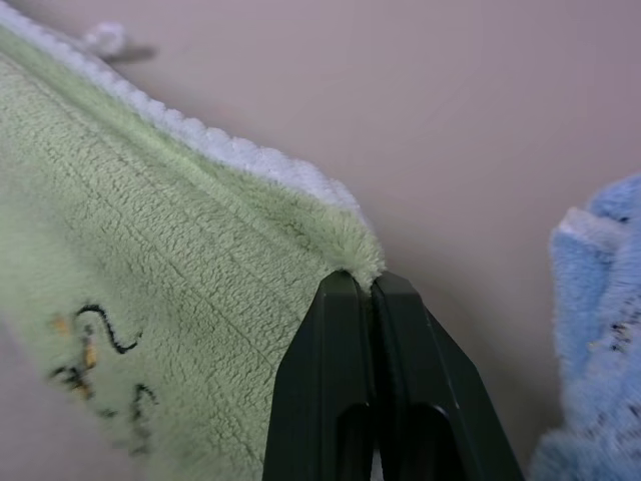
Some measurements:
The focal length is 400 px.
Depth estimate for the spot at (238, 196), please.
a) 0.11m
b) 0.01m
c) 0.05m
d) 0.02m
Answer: a
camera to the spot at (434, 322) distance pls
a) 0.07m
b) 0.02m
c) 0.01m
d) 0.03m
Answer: a
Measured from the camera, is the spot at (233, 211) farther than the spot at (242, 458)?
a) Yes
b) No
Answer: a
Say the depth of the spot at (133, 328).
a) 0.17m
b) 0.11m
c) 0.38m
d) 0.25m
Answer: b
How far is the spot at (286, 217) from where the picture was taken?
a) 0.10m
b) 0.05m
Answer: a
